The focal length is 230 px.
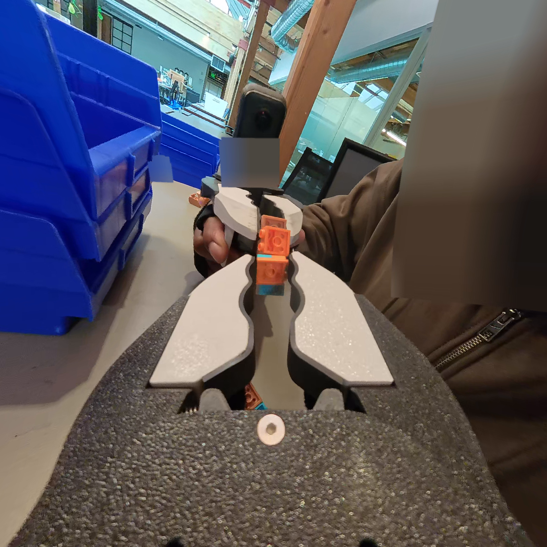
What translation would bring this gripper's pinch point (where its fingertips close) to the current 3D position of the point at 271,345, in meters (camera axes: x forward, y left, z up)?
(0.097, 0.002, -0.085)

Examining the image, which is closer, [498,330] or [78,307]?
[78,307]

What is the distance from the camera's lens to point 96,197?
0.377 ft

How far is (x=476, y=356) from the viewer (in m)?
0.21

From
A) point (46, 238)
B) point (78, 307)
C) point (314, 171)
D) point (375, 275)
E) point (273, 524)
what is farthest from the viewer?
point (314, 171)

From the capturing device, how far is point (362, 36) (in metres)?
3.27

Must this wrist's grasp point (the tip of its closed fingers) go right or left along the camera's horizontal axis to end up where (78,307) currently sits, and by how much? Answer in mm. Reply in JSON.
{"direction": "left", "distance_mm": 127}

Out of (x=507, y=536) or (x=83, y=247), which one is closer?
(x=507, y=536)

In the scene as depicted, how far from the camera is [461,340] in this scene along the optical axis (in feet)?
0.73

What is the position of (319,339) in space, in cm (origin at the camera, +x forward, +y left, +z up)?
(7.5, -1.5, -2.2)

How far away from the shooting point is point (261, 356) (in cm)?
22.6

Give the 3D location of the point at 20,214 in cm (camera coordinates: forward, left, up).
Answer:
(10.5, 11.5, 2.7)

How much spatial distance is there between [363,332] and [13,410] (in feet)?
0.62

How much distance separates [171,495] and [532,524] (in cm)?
27.4

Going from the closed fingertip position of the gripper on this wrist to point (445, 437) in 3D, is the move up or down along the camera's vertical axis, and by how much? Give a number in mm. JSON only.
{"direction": "down", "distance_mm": 47}

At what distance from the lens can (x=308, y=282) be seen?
0.10 meters

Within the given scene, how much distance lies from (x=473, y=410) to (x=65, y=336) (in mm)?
339

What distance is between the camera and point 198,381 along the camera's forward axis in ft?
0.21

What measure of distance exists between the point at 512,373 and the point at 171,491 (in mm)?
264

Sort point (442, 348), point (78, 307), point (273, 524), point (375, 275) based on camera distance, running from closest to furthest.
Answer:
point (273, 524) < point (78, 307) < point (442, 348) < point (375, 275)

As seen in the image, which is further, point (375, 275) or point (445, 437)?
point (375, 275)

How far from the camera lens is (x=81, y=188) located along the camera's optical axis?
10.9cm

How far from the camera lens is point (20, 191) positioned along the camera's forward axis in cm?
10.4

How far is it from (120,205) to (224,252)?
77mm

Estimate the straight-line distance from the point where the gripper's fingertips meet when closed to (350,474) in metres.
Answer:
0.11

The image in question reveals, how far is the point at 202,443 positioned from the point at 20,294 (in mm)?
161

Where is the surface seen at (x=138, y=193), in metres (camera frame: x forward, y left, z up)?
(0.203, 0.120, 0.071)
